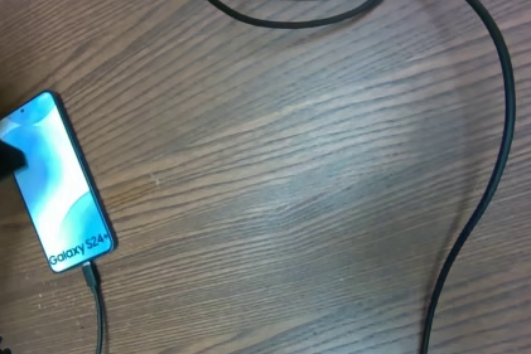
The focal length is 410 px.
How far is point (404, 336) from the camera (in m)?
0.312
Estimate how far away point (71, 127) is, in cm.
37.3
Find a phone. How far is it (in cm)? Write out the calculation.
Location: (56, 182)
Endpoints: (24, 104), (86, 261)
Size in the image = sqrt((86 - 24)^2 + (261 - 104)^2) = 169 px
True size: about 15.6 cm
Depth = focal length * true size / size in the image = 410 * 15.6 / 169 = 37.8 cm
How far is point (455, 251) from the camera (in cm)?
29.5
